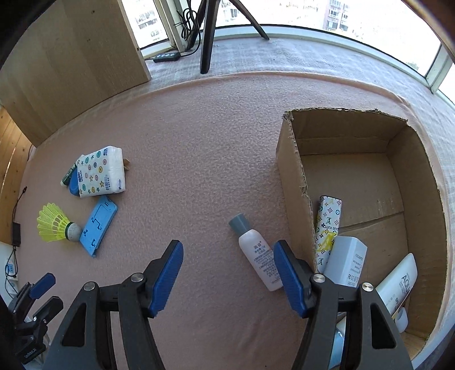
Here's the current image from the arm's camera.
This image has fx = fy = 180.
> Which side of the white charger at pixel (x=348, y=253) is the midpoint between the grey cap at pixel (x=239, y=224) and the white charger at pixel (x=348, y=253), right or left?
left
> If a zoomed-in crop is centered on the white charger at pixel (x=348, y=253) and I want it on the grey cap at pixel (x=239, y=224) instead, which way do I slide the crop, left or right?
left
